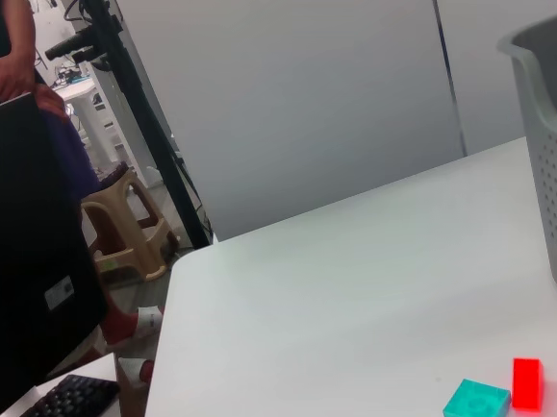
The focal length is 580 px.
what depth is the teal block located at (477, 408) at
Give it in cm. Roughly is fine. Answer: 36 centimetres
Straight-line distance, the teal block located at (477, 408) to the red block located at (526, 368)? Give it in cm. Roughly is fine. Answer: 4 centimetres
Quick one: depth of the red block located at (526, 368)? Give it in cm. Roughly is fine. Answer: 37 centimetres
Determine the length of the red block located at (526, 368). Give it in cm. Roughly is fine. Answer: 3 centimetres
